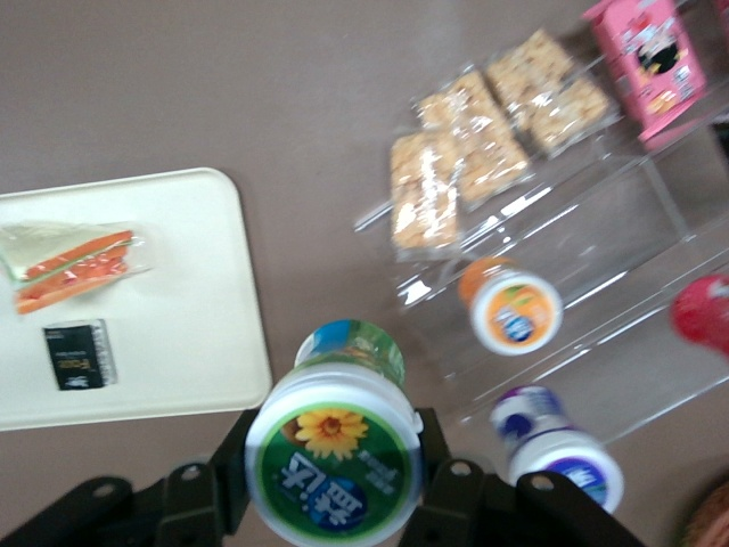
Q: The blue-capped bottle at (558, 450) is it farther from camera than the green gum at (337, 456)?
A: yes
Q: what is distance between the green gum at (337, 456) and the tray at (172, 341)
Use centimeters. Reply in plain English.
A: A straight line from the green gum at (337, 456) to the tray at (172, 341) would be 42.0 centimeters long.
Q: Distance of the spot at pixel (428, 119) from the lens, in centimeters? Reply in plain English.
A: In camera coordinates, the spot at pixel (428, 119) has a depth of 40.9 centimeters.
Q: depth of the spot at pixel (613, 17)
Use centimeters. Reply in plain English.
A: The z-distance from the camera to the spot at pixel (613, 17) is 34.4 centimeters.
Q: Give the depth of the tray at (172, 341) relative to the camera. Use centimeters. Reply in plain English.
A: Relative to the camera, the tray at (172, 341) sits at a depth of 49.0 centimeters.
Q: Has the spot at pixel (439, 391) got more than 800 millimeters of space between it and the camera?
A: no
